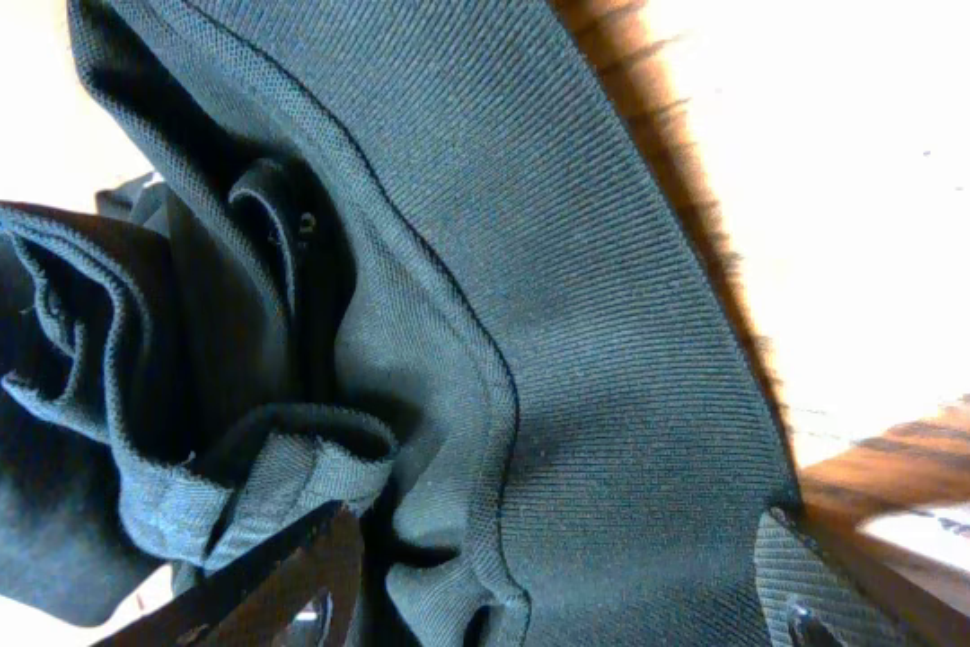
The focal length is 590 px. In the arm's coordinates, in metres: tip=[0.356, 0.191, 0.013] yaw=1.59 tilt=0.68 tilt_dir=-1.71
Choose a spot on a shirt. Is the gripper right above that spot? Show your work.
Shirt: pixel (582, 448)
Where the gripper would land: (620, 483)
Error right in the picture: about -0.009 m
Error up in the picture: about 0.004 m
Picture right, in the arm's axes = (cos(yaw), sin(yaw)) = (cos(1.59), sin(1.59)) = (-0.019, 1.000)
Picture up, in the arm's axes = (-sin(yaw), cos(yaw)) = (-1.000, -0.019)
Move = error right * picture right + error up * picture up = -0.009 * (-0.019, 1.000) + 0.004 * (-1.000, -0.019) = (-0.004, -0.009) m
Target = tip + move = (0.356, 0.191) + (-0.004, -0.009) = (0.352, 0.182) m
Distance to move = sqrt((-0.004)^2 + (-0.009)^2) = 0.010 m
Lined up (within 0.02 m)? 0.010 < 0.02, so yes
